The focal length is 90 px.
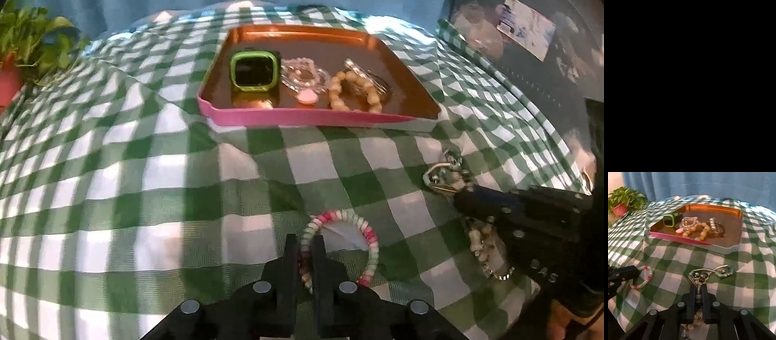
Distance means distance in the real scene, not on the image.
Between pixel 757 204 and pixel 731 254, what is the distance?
41.5 cm

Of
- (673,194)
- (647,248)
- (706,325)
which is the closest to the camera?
(706,325)

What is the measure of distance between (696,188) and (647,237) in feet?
1.54

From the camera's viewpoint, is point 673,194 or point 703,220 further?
point 673,194

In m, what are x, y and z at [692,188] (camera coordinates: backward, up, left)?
(-0.460, 0.431, 0.009)

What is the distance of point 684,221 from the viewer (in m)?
0.26

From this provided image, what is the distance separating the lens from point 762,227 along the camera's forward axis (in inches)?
8.47

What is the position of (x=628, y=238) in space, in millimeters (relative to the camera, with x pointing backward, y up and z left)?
(-268, 68, 235)

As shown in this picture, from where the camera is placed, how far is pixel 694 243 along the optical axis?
0.18 metres

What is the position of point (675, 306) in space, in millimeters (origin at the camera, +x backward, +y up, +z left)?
(-70, -44, 15)

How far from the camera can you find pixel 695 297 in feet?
0.28

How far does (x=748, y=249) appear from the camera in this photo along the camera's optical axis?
0.16 m

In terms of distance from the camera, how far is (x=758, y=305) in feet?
0.28

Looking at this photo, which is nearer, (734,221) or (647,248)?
(647,248)

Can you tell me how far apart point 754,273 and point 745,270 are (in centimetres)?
1.6

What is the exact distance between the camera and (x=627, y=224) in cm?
39.9

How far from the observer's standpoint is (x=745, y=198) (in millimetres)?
343

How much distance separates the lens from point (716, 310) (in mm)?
63

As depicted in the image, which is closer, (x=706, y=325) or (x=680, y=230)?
(x=706, y=325)

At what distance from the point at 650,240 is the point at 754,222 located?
1.105 feet

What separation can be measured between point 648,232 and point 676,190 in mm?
461

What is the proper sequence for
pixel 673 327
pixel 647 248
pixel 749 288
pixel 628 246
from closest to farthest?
pixel 673 327
pixel 749 288
pixel 647 248
pixel 628 246

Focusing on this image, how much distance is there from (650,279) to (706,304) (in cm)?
11.3
